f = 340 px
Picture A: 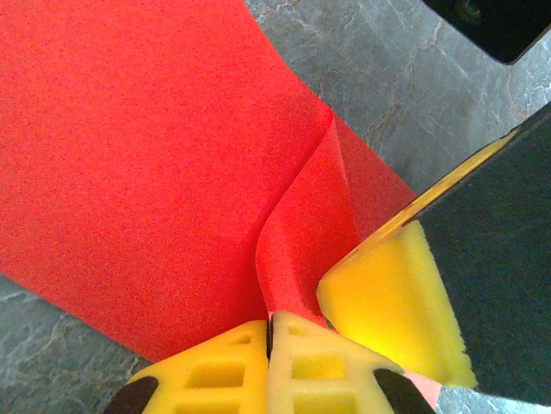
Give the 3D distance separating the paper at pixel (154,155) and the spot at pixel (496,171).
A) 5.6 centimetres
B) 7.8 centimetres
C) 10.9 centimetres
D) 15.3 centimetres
B)

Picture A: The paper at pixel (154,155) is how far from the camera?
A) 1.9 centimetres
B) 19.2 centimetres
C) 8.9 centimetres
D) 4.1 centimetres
C)

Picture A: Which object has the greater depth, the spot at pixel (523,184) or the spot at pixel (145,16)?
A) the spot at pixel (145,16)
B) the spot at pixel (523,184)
A)

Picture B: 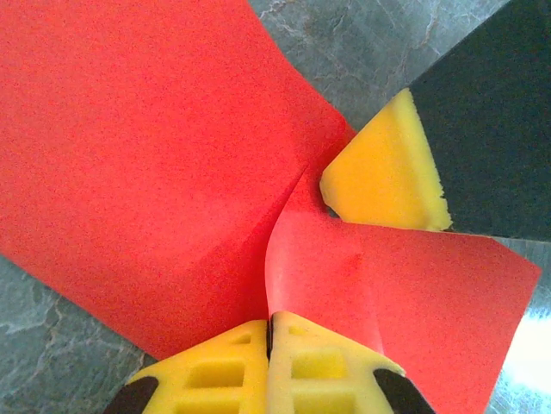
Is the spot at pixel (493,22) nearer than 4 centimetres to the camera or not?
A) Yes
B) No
B)

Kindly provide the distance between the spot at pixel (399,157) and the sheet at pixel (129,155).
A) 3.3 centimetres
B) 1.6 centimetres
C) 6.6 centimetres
C)

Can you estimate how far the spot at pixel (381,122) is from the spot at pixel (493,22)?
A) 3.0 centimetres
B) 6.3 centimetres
A)

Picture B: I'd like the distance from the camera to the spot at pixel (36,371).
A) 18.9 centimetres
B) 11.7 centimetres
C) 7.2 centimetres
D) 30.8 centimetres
C)

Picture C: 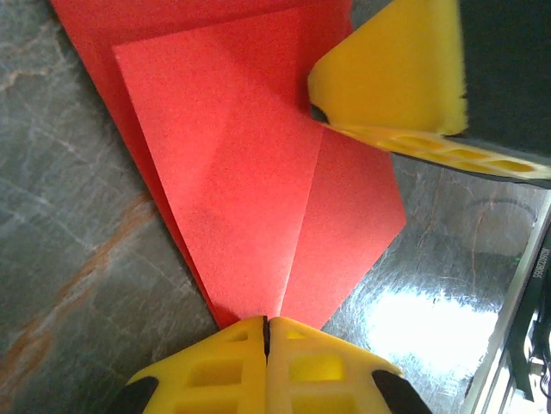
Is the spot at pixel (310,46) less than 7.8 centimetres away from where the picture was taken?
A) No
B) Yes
A)

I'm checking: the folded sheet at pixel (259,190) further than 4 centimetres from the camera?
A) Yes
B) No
A)

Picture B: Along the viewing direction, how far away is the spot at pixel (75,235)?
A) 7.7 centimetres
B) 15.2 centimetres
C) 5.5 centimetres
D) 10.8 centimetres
A)

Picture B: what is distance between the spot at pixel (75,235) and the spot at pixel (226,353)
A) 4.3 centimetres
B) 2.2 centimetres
A)

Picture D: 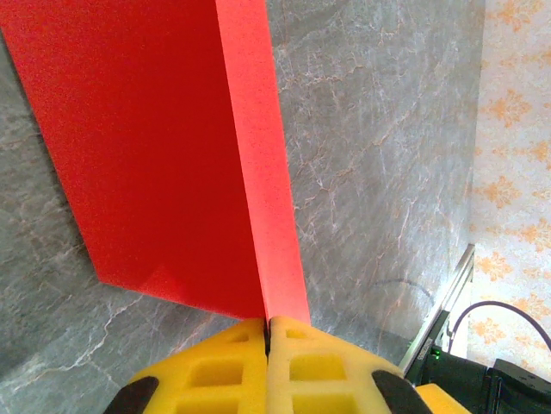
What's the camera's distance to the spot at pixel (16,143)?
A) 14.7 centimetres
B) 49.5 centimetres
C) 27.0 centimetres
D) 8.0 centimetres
D)

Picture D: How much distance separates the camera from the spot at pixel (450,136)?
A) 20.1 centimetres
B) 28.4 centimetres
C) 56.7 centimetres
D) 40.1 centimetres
D)

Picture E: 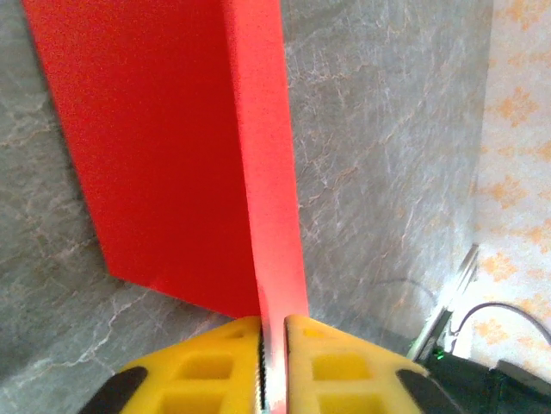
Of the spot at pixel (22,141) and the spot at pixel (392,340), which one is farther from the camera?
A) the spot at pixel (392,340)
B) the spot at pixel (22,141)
A)

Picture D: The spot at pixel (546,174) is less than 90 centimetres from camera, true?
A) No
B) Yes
B)

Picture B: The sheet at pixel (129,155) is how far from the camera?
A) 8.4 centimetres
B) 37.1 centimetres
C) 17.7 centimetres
A)

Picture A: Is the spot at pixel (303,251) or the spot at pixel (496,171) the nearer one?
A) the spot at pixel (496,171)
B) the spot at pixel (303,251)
A)

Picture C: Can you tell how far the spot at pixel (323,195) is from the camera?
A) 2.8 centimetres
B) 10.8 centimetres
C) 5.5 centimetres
B)

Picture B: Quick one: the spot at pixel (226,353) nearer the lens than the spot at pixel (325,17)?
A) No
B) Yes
B)

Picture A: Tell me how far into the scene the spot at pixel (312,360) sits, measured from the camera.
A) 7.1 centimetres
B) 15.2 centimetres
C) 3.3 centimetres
A)

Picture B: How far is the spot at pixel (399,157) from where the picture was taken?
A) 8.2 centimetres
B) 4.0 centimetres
A)

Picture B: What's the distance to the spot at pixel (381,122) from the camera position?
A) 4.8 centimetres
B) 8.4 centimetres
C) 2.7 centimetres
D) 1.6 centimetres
B)

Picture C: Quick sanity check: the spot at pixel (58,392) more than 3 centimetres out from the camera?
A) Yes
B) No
A)

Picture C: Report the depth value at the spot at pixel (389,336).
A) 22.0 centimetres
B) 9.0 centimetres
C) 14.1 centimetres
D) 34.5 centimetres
C)

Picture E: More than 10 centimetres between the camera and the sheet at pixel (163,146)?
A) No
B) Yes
A)

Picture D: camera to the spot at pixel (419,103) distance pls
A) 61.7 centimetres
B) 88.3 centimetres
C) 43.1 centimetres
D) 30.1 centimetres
D)

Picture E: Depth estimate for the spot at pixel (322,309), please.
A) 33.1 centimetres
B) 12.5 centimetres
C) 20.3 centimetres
C)

